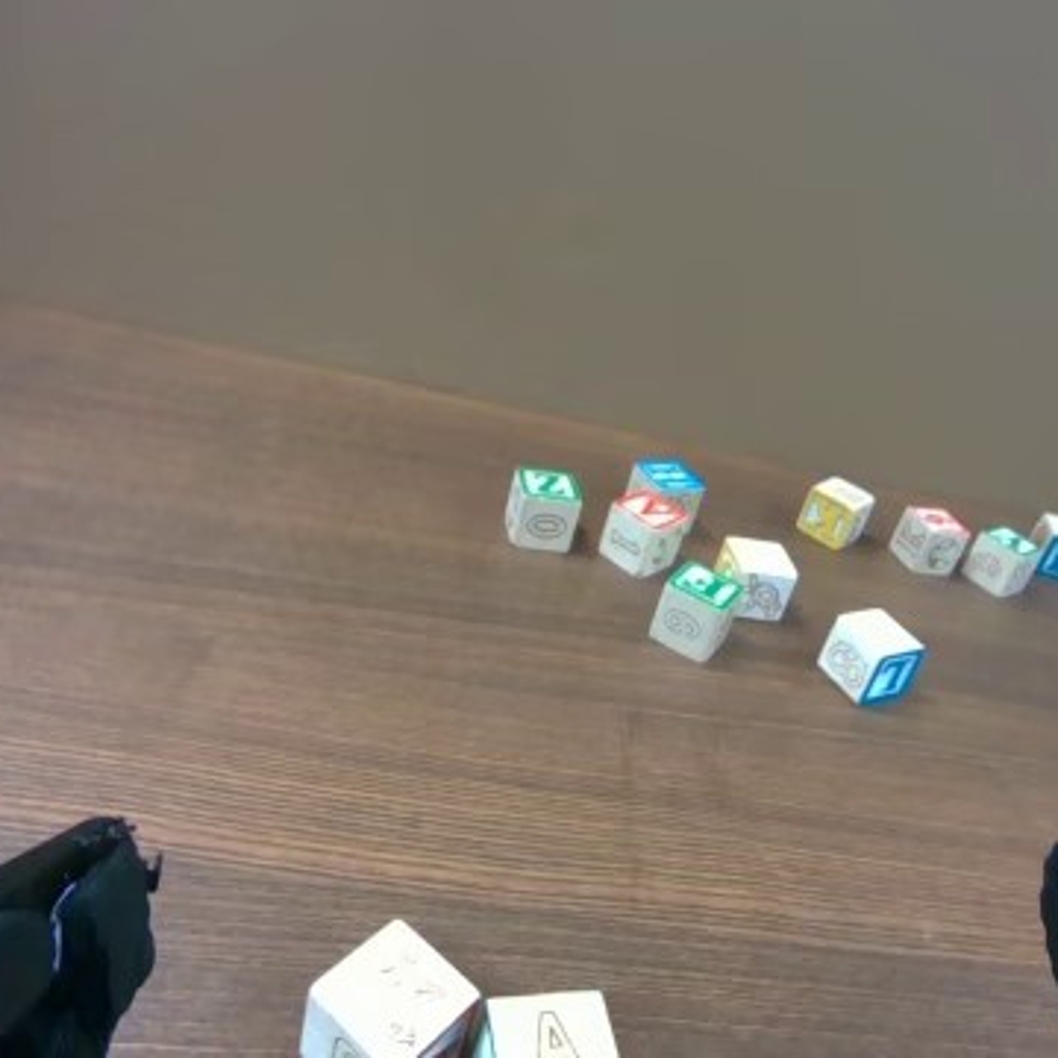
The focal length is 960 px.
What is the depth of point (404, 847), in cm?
29.9
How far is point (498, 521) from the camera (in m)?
0.483
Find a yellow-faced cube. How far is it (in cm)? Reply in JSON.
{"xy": [833, 515], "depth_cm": 54.9}
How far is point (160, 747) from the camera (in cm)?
30.7
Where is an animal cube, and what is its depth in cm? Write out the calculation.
Pixel: (389, 1003)
Edges: (310, 988), (474, 988)
Apparent size = 474 - 310 = 164 px
Actual size ≈ 3.9 cm
Distance from the camera = focal length · actual size / apparent size = 960 · 3.9 / 164 = 22.8 cm
